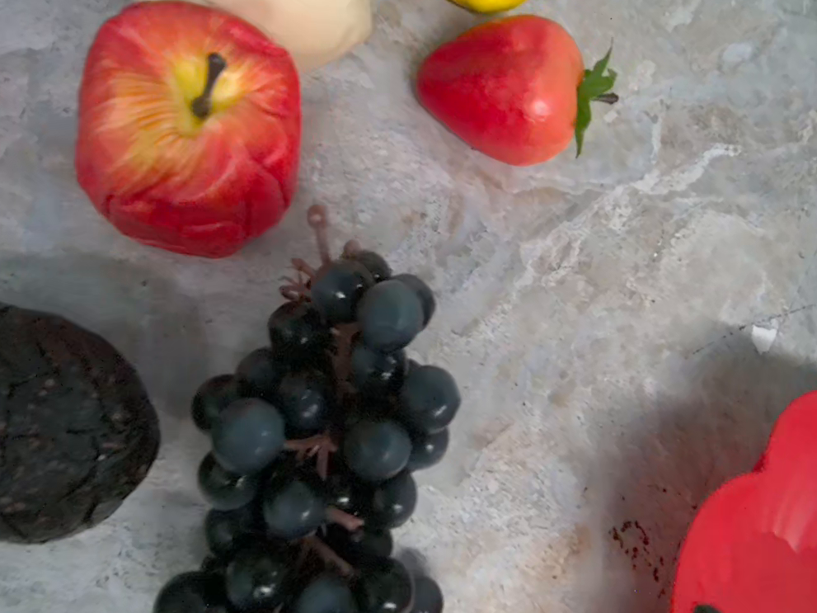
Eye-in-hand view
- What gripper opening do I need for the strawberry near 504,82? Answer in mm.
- 72 mm or so.
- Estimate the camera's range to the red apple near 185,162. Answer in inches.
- The depth is 6.0 in.
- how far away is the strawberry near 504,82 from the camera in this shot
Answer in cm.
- Its depth is about 23.0 cm.
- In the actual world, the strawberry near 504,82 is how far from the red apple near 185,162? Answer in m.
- Somewhere around 0.132 m.
